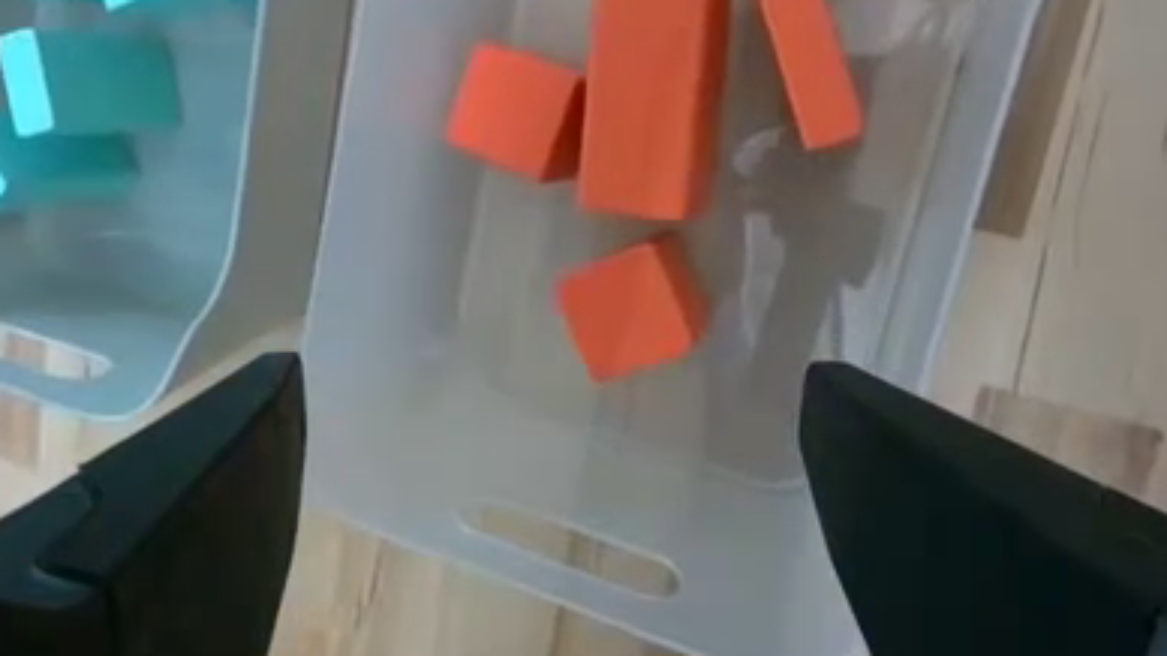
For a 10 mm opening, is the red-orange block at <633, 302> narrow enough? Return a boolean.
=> false
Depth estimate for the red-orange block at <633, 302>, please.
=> approximately 251 mm
